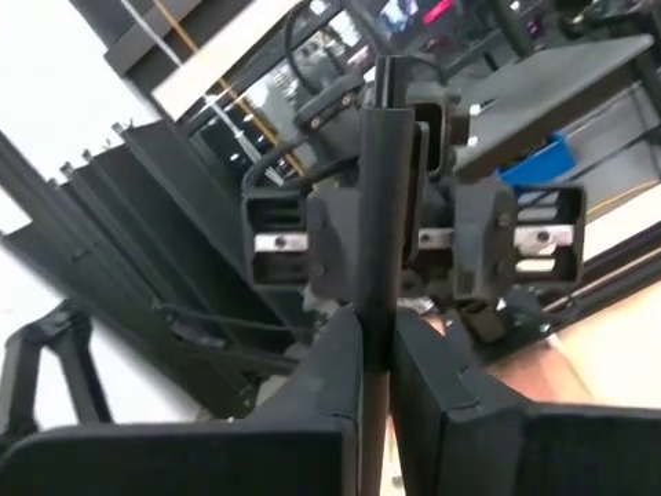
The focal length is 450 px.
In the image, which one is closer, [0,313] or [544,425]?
[544,425]

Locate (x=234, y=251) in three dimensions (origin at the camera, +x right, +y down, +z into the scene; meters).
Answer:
(-0.585, 0.021, 2.726)

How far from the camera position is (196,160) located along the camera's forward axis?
290.9 centimetres

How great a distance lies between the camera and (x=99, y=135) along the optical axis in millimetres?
2673

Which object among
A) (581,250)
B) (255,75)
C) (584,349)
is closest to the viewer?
(581,250)

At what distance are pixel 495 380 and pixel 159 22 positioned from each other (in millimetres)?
3550

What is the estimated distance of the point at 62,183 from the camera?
8.040 feet

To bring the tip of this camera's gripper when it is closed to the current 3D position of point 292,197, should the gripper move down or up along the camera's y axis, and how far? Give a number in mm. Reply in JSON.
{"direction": "up", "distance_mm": 47}

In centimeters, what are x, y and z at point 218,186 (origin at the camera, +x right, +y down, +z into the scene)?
(-75.5, -41.3, 299.1)

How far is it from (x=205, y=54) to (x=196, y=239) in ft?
4.396

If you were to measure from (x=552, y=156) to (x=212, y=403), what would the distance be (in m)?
2.741

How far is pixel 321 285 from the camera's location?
0.223 meters

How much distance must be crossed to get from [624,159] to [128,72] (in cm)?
332.1

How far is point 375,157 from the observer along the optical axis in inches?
3.43

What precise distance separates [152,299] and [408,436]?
1.807 ft

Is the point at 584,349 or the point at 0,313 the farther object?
the point at 0,313

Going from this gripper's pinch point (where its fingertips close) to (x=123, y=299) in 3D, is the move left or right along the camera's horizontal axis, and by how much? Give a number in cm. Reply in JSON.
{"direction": "left", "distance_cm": 26.9}

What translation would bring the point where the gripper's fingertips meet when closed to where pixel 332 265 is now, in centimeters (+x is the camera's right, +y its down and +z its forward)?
(-0.9, -1.0, 10.9)

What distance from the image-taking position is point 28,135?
272.3 cm

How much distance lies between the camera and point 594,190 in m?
2.405

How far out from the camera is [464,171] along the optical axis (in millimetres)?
788

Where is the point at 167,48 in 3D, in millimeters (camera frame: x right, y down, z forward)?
(-1141, -1391, 3083)

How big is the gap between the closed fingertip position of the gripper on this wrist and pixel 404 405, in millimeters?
33

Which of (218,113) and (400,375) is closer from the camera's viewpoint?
(400,375)

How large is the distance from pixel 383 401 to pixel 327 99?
9.87 inches

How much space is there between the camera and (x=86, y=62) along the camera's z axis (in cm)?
312.9

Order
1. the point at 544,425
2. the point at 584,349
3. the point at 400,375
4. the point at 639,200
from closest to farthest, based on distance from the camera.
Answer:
1. the point at 544,425
2. the point at 400,375
3. the point at 584,349
4. the point at 639,200
